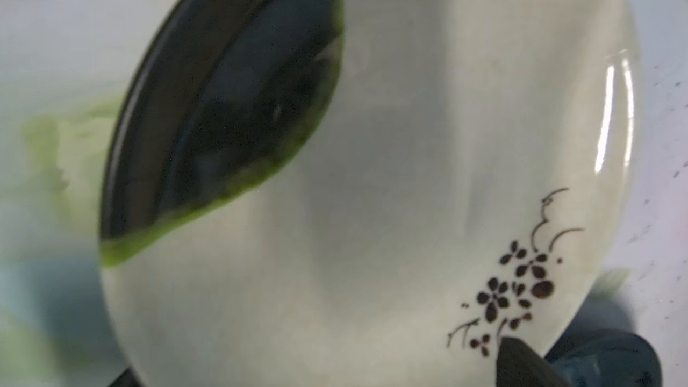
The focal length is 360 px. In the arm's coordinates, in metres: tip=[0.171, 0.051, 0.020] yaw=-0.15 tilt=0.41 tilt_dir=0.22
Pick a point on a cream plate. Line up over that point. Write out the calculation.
Cream plate: pixel (320, 308)
Spot straight below the gripper: (310, 314)
Gap right in the image ≈ 0.001 m
Gap up in the image ≈ 0.005 m
Image right, in the arm's axes = (cos(yaw), sin(yaw)) = (cos(-0.15), sin(-0.15)) = (0.989, -0.149)
Image up, in the arm's axes = (-sin(yaw), cos(yaw)) = (0.149, 0.989)
Move = gap right × image right + gap up × image up = 0.001 × (0.989, -0.149) + 0.005 × (0.149, 0.989) = (0.002, 0.005) m
Goal = tip + move = (0.171, 0.051) + (0.002, 0.005) = (0.173, 0.056) m
Length of the move = √(0.002² + 0.005²) = 0.005 m
Lined up before moving (within 0.02 m)? 0.005 < 0.02, so yes
